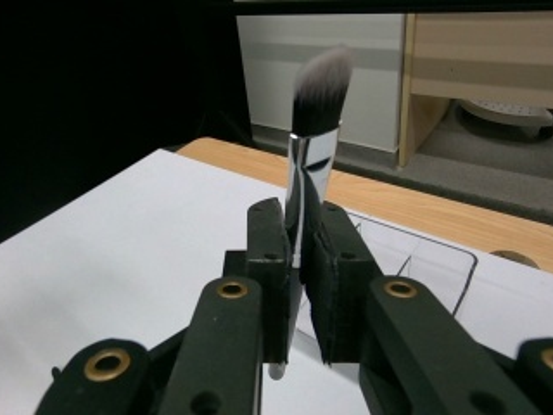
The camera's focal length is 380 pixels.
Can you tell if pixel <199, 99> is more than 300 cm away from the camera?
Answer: no
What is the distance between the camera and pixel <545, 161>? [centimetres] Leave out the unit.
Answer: 153.3
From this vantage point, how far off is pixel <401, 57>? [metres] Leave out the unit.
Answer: 1.363
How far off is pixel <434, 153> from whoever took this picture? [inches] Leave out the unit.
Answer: 66.6
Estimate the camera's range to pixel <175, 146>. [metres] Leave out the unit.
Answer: 1.703
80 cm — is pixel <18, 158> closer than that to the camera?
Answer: no
